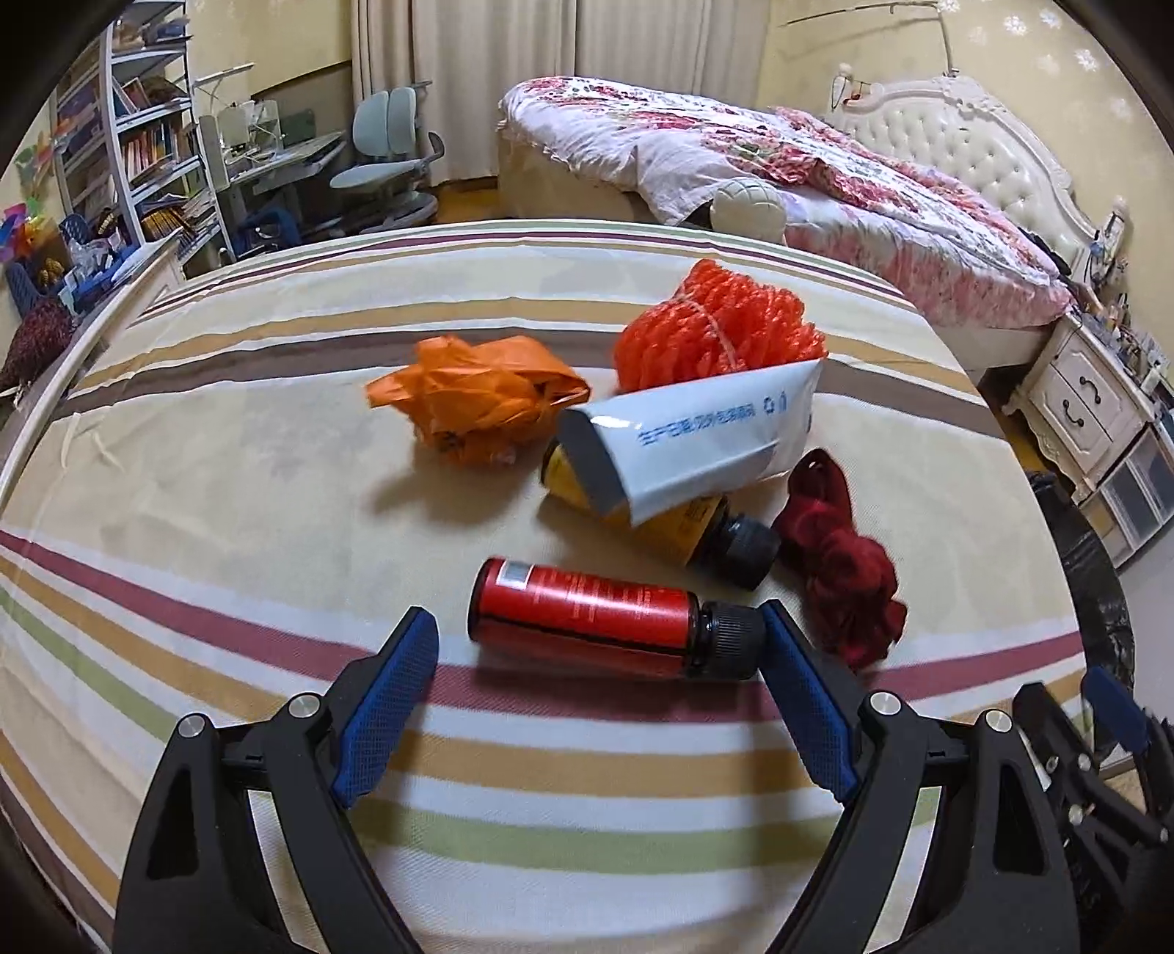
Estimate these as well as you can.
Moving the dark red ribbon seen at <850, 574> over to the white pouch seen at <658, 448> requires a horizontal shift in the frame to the left.
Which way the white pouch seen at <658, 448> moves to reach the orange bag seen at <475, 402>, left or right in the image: left.
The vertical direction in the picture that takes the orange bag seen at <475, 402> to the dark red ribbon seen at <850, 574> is down.
